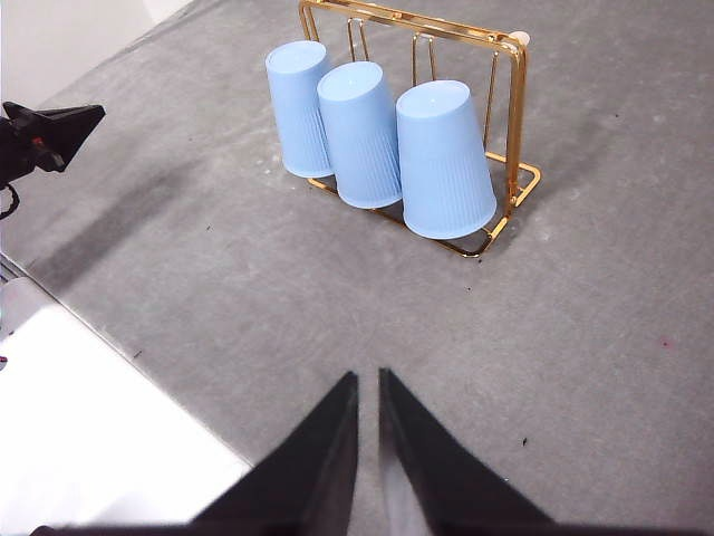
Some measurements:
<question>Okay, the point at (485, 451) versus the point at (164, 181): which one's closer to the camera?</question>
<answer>the point at (485, 451)</answer>
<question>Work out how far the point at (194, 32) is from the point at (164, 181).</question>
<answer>381 millimetres</answer>
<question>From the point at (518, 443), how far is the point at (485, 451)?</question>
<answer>23 millimetres</answer>
